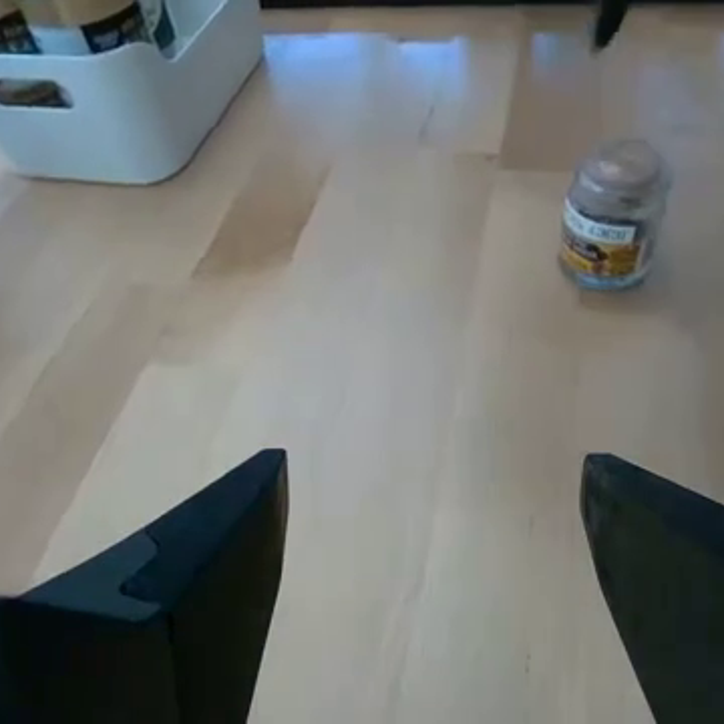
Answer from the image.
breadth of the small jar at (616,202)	3.7cm
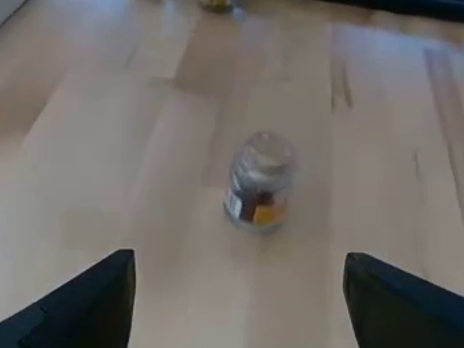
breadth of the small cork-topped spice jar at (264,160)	3.7cm
